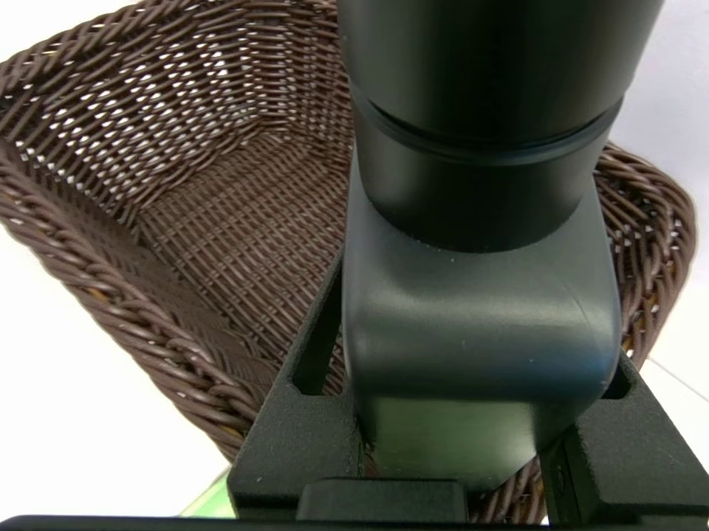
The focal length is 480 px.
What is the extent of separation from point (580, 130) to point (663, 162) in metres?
0.186

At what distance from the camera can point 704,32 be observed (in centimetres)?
16.0

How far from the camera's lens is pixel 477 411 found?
0.220 feet

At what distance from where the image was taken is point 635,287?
0.167 m

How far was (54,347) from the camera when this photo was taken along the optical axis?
10.50 inches

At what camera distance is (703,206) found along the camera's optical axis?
194mm

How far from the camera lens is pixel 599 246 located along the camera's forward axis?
6.4 cm

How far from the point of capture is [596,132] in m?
0.051

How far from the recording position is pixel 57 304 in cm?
28.2

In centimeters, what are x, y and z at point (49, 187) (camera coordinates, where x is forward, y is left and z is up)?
(24.0, 14.3, 3.7)

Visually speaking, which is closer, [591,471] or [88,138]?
[591,471]

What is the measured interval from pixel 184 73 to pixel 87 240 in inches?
5.99

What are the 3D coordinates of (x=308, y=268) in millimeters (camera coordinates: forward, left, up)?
(280, 26, -2)

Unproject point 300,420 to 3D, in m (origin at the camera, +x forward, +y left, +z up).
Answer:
(0.081, 0.009, -0.026)

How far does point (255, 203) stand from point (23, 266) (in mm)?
138

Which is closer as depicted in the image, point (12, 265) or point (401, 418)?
point (401, 418)

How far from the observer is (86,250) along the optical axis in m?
0.180

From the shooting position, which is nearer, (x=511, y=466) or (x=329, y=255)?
(x=511, y=466)

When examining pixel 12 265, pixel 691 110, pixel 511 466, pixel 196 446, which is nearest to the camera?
pixel 511 466

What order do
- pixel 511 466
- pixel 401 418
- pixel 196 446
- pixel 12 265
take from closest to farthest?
pixel 401 418 → pixel 511 466 → pixel 196 446 → pixel 12 265

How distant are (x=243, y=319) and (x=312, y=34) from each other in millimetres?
175

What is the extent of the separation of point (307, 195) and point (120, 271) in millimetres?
155

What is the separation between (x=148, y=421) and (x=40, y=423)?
0.050 metres
